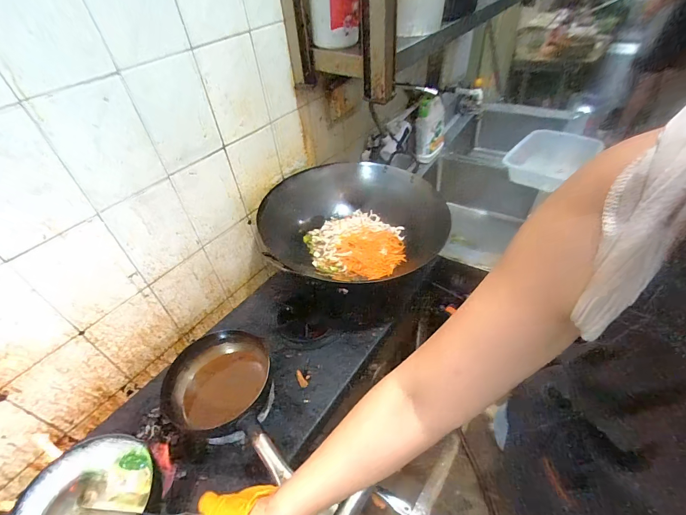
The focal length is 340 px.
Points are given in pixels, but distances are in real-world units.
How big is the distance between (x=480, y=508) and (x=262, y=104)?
5.119 ft

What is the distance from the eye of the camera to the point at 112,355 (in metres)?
0.789

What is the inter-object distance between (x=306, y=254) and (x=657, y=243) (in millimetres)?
822

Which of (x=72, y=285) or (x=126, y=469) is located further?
(x=72, y=285)

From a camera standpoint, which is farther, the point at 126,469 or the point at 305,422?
the point at 305,422

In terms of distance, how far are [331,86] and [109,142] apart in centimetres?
61.5

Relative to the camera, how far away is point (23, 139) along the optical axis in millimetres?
525

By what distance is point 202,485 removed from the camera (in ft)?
2.023

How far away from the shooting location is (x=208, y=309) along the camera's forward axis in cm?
98.2

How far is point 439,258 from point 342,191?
373 mm

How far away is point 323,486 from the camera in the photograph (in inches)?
14.84

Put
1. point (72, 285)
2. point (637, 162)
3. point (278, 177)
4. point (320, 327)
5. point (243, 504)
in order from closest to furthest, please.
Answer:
1. point (637, 162)
2. point (243, 504)
3. point (72, 285)
4. point (320, 327)
5. point (278, 177)

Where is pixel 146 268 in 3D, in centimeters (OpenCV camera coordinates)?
(-43.9, 2.5, 76.3)

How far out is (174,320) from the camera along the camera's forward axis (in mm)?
892

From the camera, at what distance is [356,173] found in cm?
110.2

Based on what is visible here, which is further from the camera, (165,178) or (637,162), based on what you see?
(165,178)

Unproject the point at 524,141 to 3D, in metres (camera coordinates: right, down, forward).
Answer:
(0.721, -0.462, 1.362)

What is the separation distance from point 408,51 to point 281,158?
0.447 meters

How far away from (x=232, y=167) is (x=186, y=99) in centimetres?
20.5

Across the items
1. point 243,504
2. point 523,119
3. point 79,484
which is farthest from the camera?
point 523,119

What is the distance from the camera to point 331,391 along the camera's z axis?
731 millimetres

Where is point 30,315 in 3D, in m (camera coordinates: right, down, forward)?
(-0.566, 0.105, 0.620)

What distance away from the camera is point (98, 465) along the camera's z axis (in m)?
0.560
